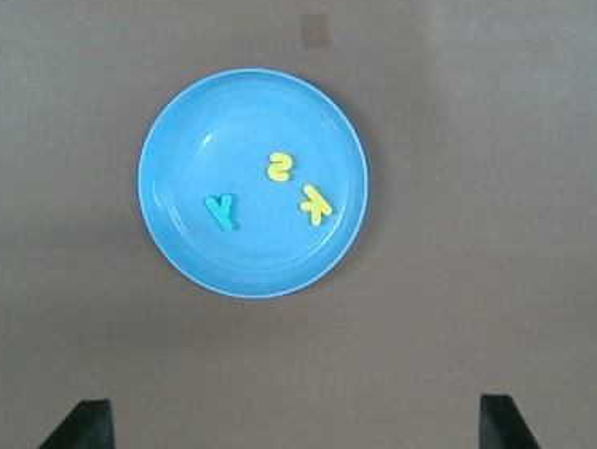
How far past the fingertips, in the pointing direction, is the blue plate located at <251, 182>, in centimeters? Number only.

38.9

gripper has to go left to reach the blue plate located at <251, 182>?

Yes.

